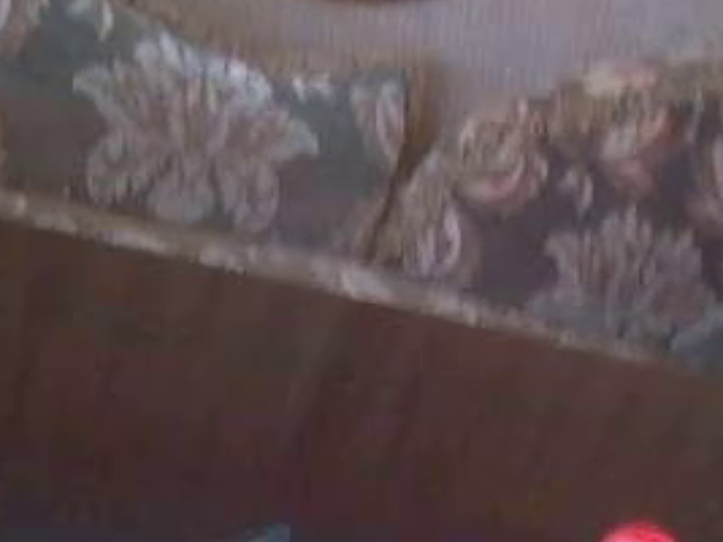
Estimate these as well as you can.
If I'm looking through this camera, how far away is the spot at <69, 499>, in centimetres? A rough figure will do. 36
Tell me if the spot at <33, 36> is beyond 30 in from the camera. Yes.
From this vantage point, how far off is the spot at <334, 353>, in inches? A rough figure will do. 19
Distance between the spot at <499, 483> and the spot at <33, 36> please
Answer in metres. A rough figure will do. 1.05
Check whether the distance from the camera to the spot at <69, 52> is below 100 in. Yes.
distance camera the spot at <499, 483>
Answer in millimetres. 439
